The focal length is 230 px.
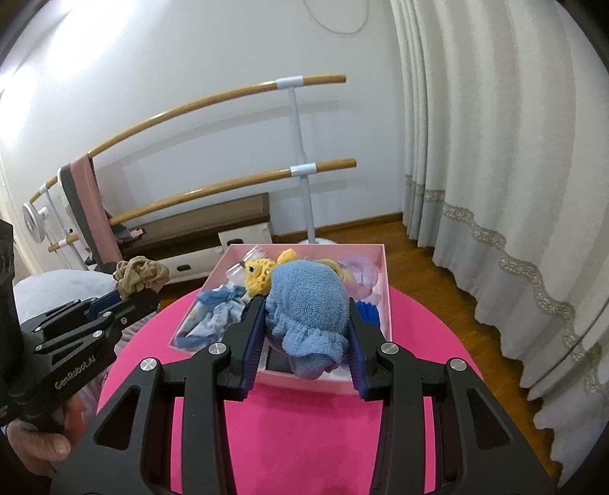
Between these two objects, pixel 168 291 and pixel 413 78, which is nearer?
pixel 413 78

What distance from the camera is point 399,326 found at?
303 millimetres

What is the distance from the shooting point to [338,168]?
1.197 metres

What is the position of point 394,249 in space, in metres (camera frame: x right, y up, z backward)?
(0.660, -0.017, -1.590)

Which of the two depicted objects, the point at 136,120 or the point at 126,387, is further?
the point at 136,120

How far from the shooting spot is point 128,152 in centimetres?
118.7

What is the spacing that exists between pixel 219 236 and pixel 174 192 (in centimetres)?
49.8

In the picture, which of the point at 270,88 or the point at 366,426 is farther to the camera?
the point at 270,88

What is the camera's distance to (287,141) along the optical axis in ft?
4.467

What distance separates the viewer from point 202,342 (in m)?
0.272

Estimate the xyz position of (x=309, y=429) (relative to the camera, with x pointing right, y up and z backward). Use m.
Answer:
(0.009, -0.205, -0.206)

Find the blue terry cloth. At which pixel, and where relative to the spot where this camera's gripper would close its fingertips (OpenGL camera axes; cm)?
(306, 305), offset (0.1, 1.2, 3.0)

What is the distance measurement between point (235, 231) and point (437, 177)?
1210 mm

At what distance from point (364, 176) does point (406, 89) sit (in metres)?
0.700

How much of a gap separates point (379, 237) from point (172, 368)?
177.8cm

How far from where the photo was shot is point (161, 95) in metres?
1.011

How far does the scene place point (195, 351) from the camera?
26.7cm

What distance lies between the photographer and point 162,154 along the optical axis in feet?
4.132
